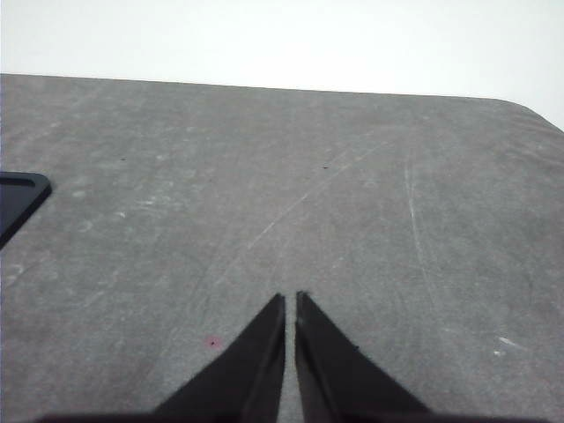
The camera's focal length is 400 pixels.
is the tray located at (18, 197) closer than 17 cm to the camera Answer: no
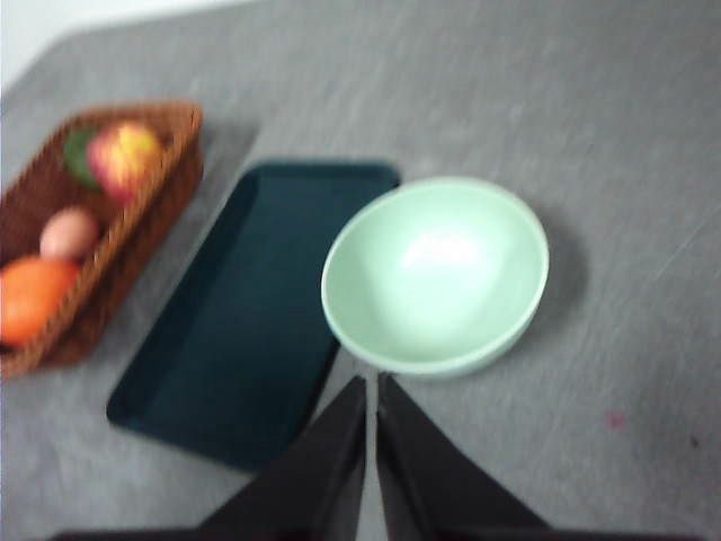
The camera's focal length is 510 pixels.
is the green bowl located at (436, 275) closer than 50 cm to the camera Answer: yes
